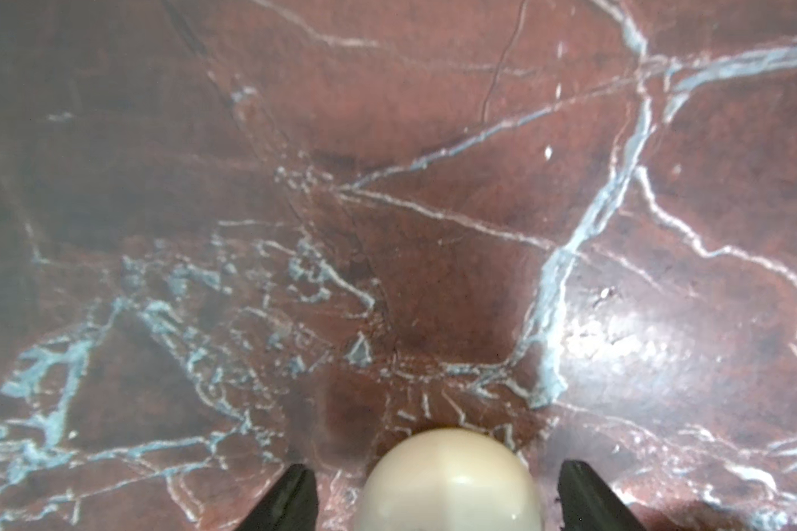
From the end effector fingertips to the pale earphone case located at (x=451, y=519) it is 0.9 centimetres.
